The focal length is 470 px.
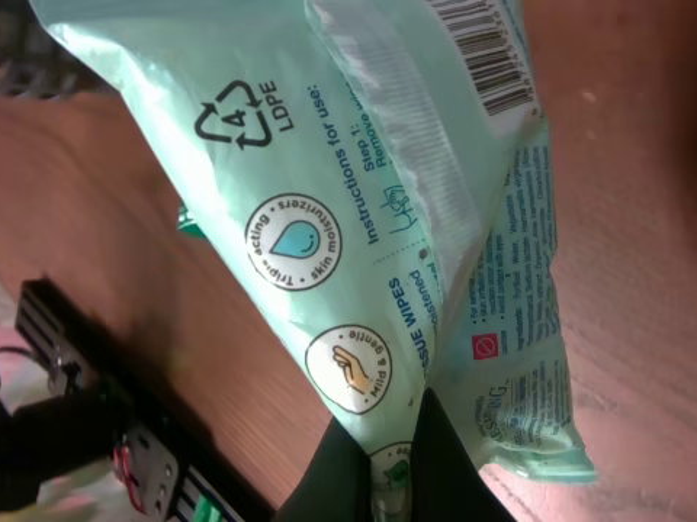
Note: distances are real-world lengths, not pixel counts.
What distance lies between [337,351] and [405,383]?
0.01 meters

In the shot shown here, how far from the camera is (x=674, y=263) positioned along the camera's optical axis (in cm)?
19.3

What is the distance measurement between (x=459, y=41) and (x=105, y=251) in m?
0.45

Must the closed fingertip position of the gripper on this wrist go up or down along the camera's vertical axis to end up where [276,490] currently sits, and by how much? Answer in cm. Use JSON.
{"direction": "down", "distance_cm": 13.2}

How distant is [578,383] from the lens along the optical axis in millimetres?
218

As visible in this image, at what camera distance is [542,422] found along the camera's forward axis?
0.396 feet

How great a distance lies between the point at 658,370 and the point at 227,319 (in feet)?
0.93

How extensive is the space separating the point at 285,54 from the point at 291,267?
0.116ft

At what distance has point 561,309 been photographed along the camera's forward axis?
0.727ft

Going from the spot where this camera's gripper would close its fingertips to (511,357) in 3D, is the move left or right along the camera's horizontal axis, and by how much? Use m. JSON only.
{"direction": "right", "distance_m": 0.032}

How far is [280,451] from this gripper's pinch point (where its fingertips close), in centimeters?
27.1

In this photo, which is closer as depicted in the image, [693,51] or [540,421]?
[540,421]

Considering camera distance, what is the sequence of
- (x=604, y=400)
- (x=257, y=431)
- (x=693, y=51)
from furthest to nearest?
(x=257, y=431), (x=604, y=400), (x=693, y=51)

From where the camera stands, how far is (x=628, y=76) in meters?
0.20

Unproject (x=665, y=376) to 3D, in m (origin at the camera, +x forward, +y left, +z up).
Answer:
(0.197, -0.140, -0.051)

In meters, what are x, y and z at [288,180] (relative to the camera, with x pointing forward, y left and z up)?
(0.074, 0.009, 0.013)

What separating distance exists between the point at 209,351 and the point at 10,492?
0.511ft

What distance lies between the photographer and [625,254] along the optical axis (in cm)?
20.4

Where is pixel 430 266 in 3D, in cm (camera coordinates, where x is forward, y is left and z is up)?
(8.0, -1.4, -0.1)

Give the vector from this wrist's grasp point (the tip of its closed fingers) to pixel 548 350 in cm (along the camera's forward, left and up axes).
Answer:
(1.9, -4.3, 1.2)

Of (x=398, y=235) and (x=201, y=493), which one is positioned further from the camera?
(x=201, y=493)

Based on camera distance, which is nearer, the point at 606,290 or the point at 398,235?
the point at 398,235

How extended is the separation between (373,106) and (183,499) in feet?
1.24

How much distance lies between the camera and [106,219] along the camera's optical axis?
454 mm

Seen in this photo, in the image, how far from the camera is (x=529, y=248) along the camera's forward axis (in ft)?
0.35

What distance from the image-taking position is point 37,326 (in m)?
0.50

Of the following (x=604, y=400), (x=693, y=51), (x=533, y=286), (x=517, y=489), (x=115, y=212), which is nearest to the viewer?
(x=533, y=286)
